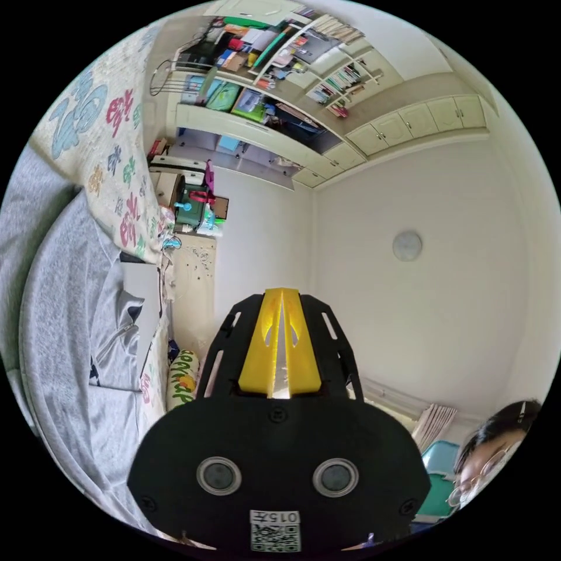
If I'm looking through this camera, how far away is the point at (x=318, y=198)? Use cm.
344 cm or so.
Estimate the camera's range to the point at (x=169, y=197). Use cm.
140 cm.
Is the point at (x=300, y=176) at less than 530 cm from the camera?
yes
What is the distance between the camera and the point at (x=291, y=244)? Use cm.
The camera is 315 cm from the point at (x=291, y=244).
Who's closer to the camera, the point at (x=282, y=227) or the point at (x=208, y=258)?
It's the point at (x=208, y=258).
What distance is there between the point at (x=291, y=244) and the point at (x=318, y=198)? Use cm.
The distance is about 140 cm.
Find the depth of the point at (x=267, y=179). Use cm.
Around 277 cm.
